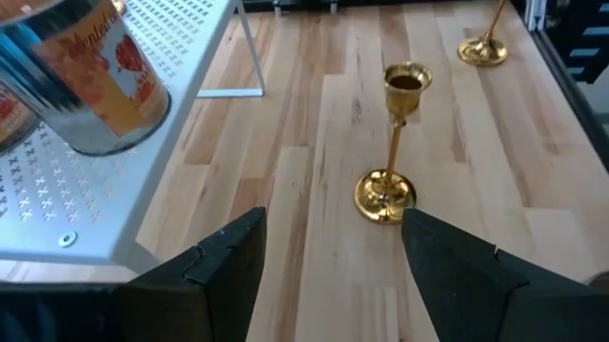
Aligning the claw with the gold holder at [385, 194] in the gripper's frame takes 7.2 cm right and 7.5 cm down.
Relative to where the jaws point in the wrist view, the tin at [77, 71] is 5.1 cm up.
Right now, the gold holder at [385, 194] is 22.5 cm from the gripper tips.
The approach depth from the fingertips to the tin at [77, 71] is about 7.8 cm.
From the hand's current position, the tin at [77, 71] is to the left.
